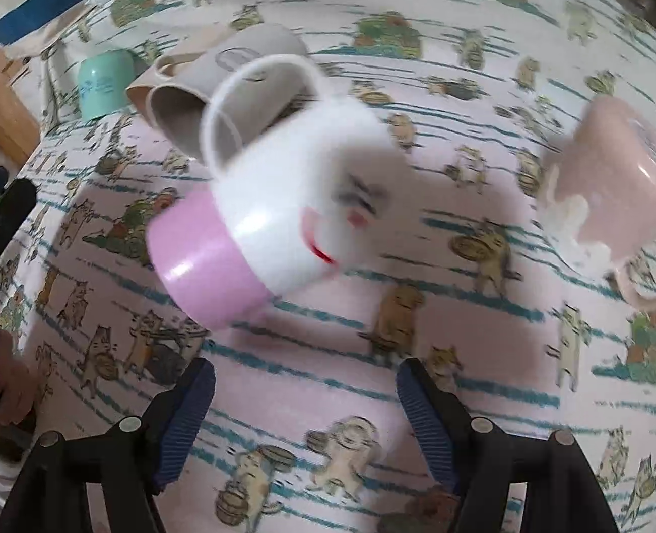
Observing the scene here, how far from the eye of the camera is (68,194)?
0.25 m

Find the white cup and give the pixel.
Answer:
(302, 183)

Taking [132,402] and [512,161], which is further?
[512,161]

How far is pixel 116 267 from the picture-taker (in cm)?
19.0

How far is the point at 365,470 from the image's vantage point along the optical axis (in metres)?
0.12

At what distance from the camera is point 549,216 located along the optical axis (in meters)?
0.16

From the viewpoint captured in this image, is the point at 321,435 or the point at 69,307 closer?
the point at 321,435

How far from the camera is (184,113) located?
204 millimetres

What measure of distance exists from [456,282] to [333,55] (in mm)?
272

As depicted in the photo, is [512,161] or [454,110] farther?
[454,110]

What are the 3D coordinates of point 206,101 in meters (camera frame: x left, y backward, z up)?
(0.068, -0.150, 0.096)

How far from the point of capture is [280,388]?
145 millimetres

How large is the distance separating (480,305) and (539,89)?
0.28 m

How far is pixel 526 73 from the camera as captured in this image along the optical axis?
23.3 centimetres

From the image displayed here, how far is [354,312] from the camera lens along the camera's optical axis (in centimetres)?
15.8

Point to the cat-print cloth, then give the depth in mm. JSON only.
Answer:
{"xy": [491, 352], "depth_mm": 140}

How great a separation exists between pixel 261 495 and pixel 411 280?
139 mm

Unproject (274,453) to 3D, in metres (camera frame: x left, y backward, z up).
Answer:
(0.025, -0.131, -0.092)

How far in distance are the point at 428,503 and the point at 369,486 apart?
3.2 cm
